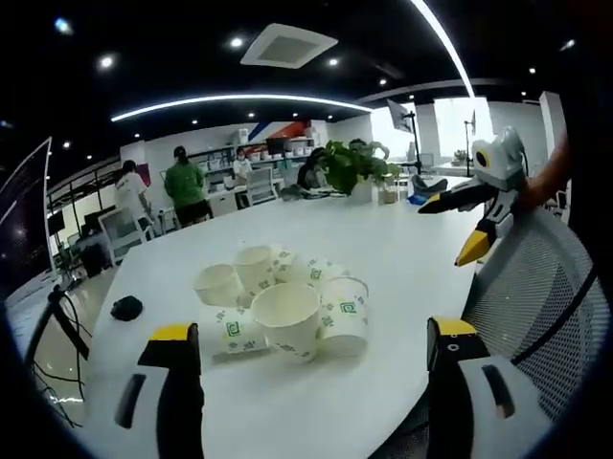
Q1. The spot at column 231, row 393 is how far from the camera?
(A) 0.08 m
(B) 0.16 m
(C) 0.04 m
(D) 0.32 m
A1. B

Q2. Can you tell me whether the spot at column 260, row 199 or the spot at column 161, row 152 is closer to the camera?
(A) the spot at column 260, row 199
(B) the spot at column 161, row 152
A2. A

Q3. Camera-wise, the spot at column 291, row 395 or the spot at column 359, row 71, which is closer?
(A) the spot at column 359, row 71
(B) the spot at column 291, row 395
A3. B

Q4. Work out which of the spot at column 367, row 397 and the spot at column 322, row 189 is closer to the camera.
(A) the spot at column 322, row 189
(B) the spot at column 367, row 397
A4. B

